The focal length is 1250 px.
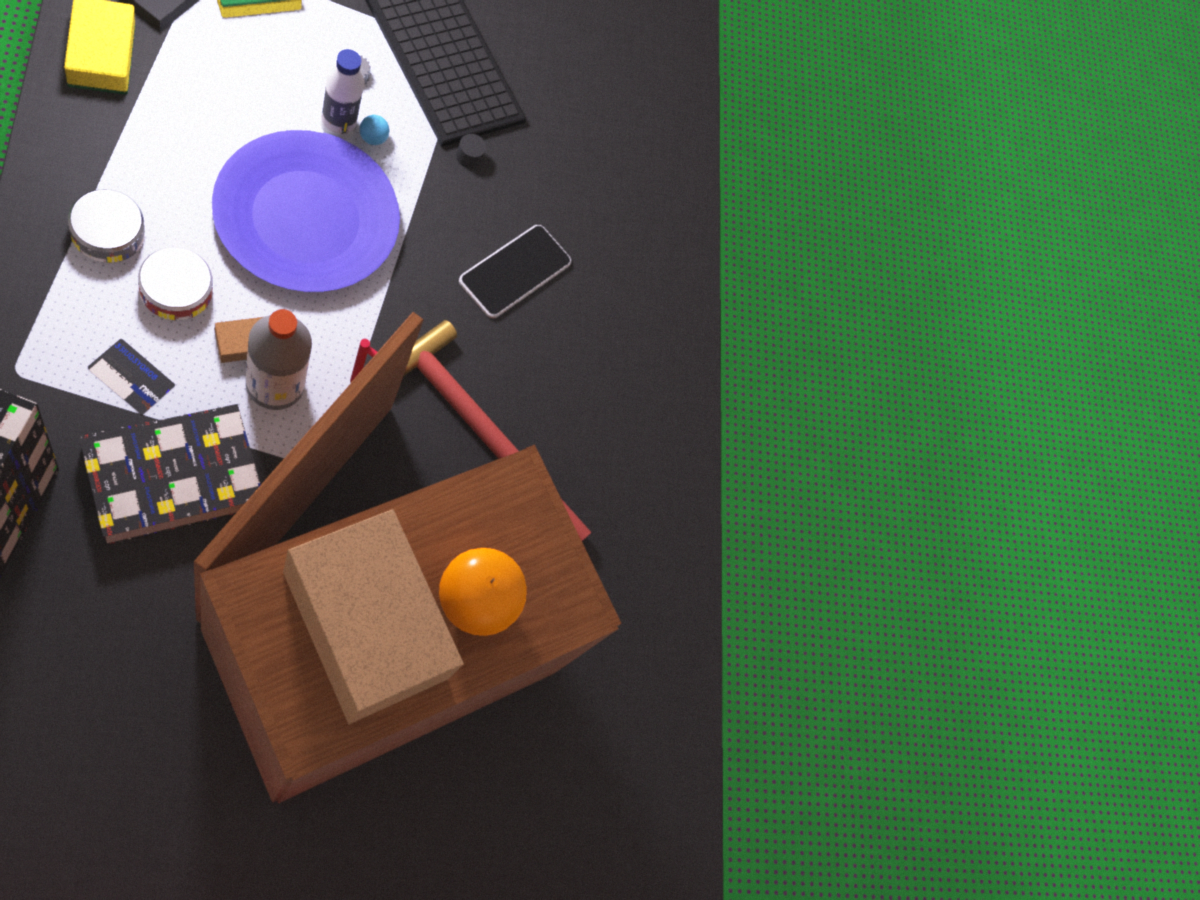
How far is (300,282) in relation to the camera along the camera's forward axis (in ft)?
5.070

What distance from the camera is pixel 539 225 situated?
168.4cm

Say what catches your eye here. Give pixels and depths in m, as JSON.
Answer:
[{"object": "sponge", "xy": [100, 46], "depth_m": 1.552}, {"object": "bottle", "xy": [343, 95], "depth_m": 1.559}]

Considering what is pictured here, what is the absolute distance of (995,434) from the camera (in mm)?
2624

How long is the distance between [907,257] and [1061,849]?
4.082 ft

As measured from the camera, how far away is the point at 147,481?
4.575 feet

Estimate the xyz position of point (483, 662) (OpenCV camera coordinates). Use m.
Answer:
(-0.113, 0.205, 1.205)

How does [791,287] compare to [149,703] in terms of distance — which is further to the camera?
[791,287]

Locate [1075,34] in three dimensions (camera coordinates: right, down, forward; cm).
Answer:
(118.5, -103.6, 310.9)

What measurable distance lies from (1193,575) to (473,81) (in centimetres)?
187.6

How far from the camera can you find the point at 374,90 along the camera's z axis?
5.546 feet

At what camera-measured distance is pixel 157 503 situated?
138.9cm

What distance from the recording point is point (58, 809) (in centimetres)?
129.1

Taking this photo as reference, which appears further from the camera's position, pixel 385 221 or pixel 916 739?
pixel 916 739

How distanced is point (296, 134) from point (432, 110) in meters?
0.191

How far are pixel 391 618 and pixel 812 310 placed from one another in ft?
5.489

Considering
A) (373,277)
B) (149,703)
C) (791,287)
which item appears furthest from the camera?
(791,287)

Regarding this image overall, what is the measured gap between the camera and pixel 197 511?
1399 mm
